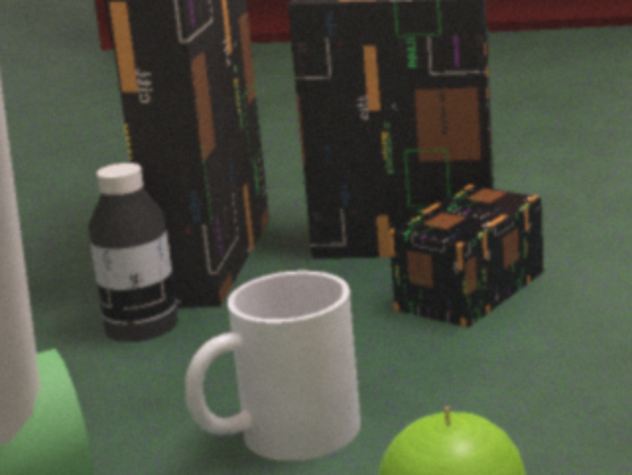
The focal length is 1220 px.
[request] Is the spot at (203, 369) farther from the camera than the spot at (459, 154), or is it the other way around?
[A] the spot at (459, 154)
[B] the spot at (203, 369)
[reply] [A]
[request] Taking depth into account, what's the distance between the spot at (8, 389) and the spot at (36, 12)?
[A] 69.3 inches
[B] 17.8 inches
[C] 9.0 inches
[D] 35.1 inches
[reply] [A]
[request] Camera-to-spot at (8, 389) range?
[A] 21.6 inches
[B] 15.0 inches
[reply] [A]
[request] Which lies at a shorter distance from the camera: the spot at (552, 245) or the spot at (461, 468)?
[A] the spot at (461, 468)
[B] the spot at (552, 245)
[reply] [A]
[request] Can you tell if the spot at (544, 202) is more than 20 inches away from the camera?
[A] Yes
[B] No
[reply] [A]
